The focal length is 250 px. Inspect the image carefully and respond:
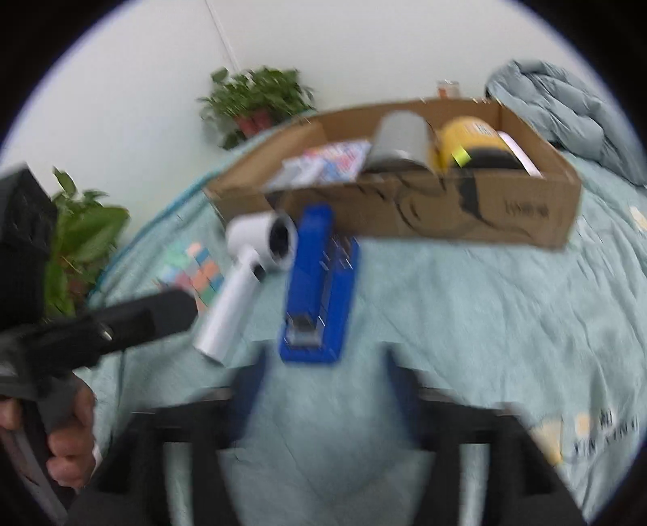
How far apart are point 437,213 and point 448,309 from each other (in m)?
0.086

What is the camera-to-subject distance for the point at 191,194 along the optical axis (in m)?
0.525

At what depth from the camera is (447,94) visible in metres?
0.625

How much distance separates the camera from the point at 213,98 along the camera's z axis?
29.52 inches

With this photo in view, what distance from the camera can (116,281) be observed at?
0.355 m

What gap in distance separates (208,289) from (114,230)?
23.4 centimetres

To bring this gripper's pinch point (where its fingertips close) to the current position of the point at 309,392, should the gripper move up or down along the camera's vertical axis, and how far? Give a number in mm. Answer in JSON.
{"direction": "down", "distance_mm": 44}

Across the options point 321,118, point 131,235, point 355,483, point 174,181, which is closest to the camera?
point 355,483

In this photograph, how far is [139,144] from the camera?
0.581 metres

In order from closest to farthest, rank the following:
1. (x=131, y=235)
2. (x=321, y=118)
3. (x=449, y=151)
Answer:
(x=449, y=151) → (x=321, y=118) → (x=131, y=235)

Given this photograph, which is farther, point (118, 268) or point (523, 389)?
point (118, 268)

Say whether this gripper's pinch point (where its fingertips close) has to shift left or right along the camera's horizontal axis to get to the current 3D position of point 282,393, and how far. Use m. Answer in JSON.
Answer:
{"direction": "left", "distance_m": 0.033}

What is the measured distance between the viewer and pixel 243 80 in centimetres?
69.9

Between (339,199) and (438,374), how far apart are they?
0.563 ft

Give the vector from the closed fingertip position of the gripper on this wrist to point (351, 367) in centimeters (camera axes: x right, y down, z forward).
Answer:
(1.7, 2.6, 3.7)

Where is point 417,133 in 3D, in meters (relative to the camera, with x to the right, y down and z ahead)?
(0.100, -0.158, 0.224)

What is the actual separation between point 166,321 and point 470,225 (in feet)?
0.774

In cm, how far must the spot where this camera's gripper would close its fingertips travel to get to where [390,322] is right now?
7.1

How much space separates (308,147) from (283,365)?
38.0cm

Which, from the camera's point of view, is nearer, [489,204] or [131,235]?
[489,204]

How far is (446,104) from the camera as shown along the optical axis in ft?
1.190

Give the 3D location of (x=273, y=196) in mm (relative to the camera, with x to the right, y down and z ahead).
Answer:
(-55, -87, 251)

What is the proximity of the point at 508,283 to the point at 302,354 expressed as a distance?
0.579 ft

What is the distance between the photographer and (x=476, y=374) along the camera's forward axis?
131 millimetres

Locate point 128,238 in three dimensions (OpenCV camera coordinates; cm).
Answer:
(-65.8, -13.3, 63.1)

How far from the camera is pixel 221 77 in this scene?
734 millimetres

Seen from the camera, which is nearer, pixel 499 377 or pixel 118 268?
pixel 499 377
